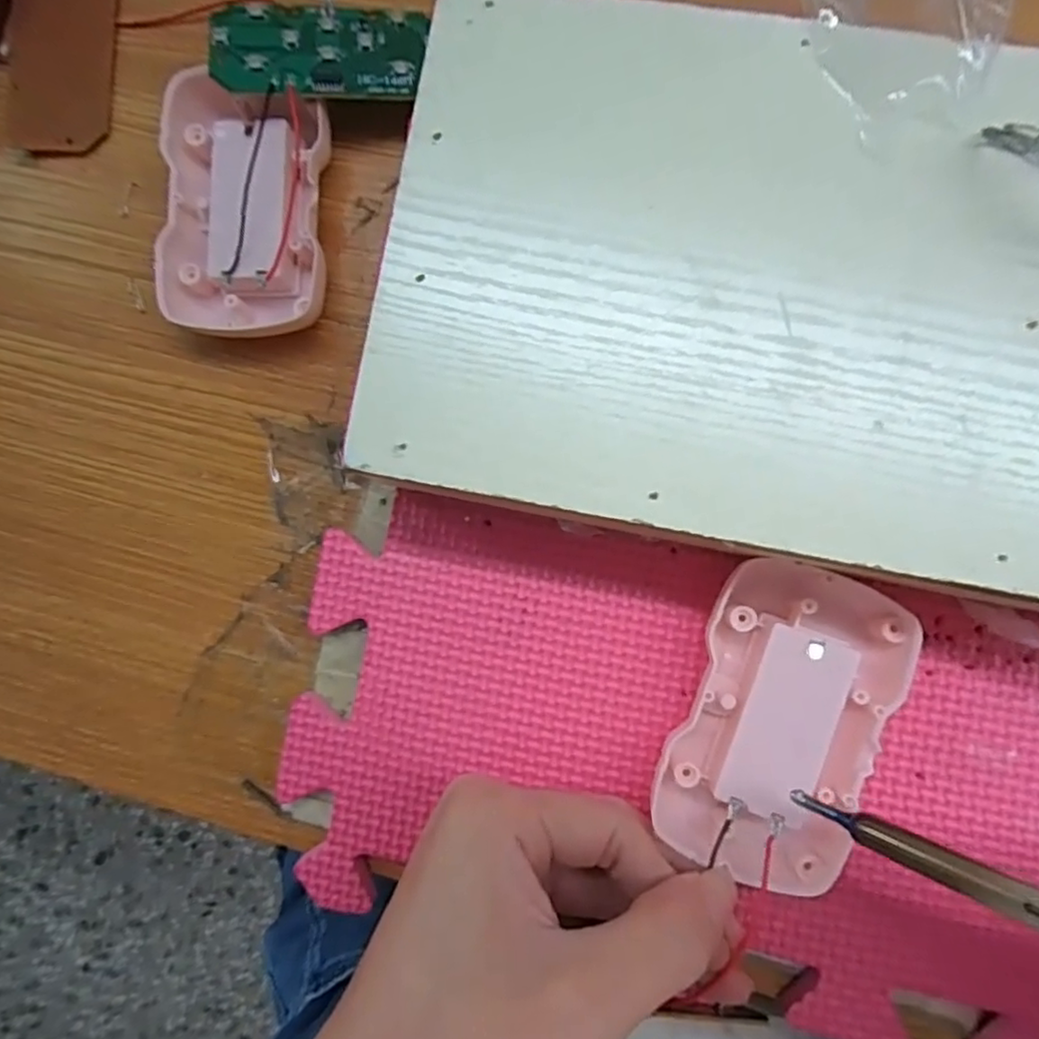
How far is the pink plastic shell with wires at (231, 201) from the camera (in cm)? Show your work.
Edges: (202, 65), (193, 331)
Actual span ≈ 9.0 cm
Apparent span = √((202 - 193)² + (331 - 65)²) = 266 px
Focal length ≈ 630 px
Depth = focal length · actual span / apparent span = 630 · 9.0 / 266 = 21.3 cm
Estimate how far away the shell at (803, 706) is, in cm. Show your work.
Edges: (850, 578), (739, 883)
Actual span ≈ 9.5 cm
Apparent span = √((850 - 739)² + (883 - 578)²) = 325 px
Depth = focal length · actual span / apparent span = 630 · 9.5 / 325 = 18.4 cm
